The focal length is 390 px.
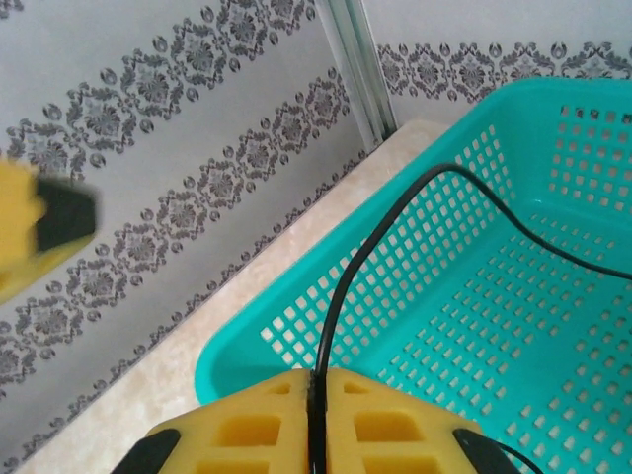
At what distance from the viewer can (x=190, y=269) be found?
19.44 inches

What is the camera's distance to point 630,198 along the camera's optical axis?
29.3 centimetres

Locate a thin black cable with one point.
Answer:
(330, 316)

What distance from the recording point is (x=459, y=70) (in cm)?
43.1

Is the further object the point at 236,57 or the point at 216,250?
the point at 216,250

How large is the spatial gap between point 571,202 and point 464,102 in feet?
0.611

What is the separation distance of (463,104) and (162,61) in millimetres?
338

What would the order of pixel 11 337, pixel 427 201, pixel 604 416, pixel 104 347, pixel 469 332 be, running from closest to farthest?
1. pixel 604 416
2. pixel 469 332
3. pixel 427 201
4. pixel 11 337
5. pixel 104 347

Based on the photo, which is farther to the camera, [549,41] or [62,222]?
[549,41]

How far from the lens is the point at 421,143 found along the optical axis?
19.55 inches

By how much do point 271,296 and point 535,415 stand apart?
0.186 m

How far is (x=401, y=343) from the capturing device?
1.025ft

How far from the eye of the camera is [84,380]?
0.460m

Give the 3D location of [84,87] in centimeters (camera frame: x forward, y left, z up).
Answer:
(35.7, 21.5, 14.3)

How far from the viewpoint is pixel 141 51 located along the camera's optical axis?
37.5cm

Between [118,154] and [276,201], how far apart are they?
207 millimetres

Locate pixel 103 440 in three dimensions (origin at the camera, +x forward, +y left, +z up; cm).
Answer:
(36.5, 20.3, -19.0)

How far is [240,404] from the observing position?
0.239 ft
